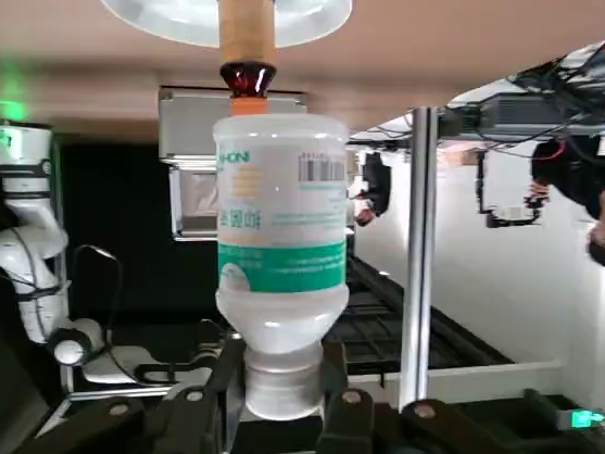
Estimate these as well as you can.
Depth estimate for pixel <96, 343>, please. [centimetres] Its depth is about 136.1cm.
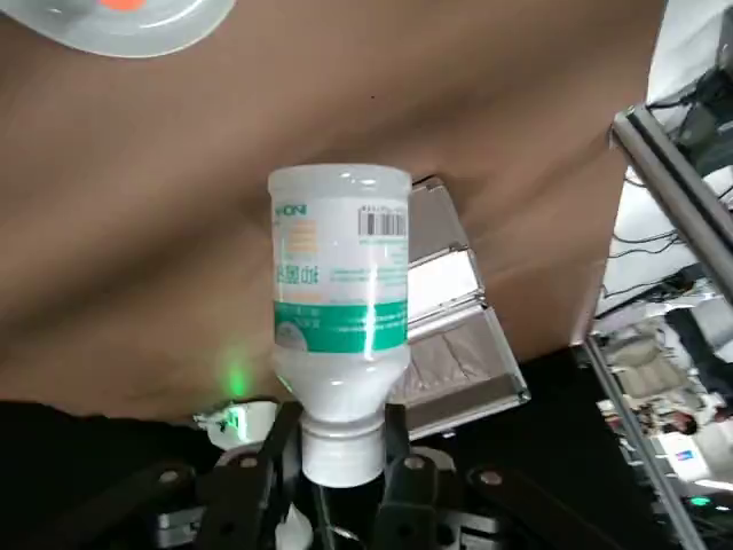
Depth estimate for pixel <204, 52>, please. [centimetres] Its depth is about 36.8cm.
